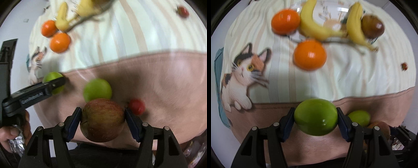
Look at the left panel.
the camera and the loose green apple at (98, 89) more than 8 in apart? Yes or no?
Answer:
no
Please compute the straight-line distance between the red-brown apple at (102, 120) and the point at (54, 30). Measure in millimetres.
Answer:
302 mm
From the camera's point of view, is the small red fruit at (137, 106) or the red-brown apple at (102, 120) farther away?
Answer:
the small red fruit
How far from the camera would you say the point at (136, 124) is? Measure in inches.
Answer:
2.9 in
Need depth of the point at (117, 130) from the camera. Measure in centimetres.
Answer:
9.1 cm
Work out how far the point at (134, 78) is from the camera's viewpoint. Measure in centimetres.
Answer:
14.2 cm
